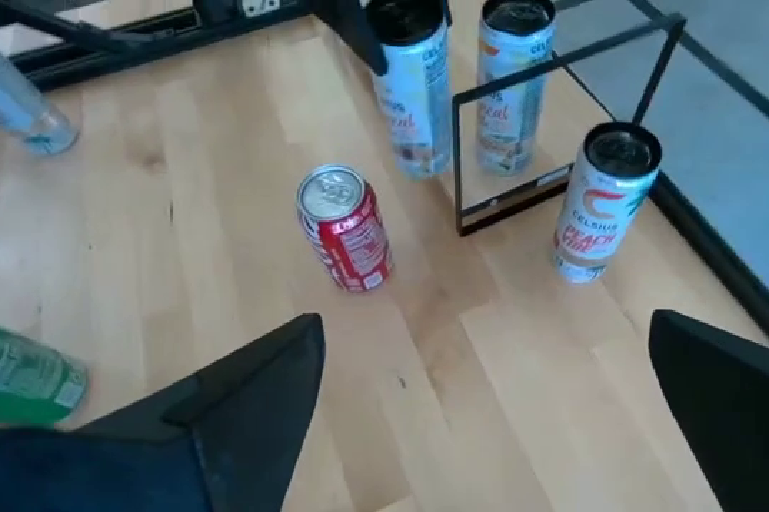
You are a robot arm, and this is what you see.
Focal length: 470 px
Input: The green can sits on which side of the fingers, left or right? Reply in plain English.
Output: The lateral correction needed for the green can is to the left.
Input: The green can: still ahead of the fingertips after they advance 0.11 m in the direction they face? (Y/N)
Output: Y
